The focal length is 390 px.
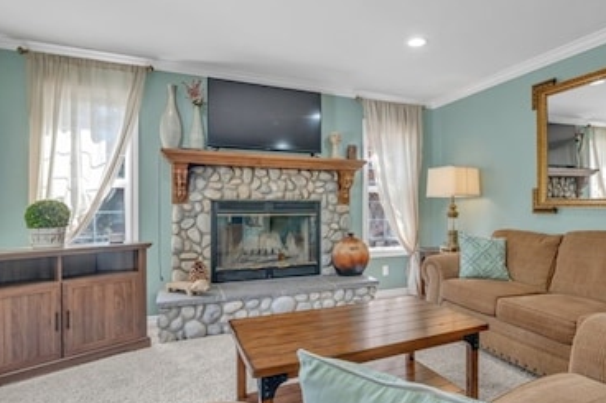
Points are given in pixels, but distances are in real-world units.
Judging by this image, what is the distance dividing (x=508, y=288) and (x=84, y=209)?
3461 millimetres

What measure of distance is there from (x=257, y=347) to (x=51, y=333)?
5.92 feet

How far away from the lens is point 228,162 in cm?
388

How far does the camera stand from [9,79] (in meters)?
3.50

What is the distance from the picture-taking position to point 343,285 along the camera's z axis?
3733 mm

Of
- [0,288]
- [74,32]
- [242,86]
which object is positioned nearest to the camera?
[0,288]

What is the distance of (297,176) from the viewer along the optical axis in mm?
4203

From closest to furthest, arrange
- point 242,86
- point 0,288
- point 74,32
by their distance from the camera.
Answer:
point 0,288 < point 74,32 < point 242,86

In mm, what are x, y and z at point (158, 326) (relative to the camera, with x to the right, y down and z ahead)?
(-1106, 1010, 3314)

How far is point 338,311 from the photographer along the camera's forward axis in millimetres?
2279

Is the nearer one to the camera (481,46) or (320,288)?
(481,46)

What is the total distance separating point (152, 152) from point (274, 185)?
114cm

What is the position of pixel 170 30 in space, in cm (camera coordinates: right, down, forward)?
(-94, -127, 313)

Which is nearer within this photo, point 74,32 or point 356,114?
point 74,32

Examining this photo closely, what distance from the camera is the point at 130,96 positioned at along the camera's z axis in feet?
12.1

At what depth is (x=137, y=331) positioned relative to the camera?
317 cm

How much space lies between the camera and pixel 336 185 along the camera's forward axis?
14.2 ft

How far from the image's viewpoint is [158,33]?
10.5 feet

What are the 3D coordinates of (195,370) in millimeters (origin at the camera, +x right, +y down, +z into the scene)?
(-677, 1126, 2685)

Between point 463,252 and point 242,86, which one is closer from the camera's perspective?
point 463,252

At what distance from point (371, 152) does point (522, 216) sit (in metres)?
1.84

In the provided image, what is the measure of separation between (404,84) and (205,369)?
3300mm

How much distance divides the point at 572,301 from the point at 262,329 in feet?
6.52
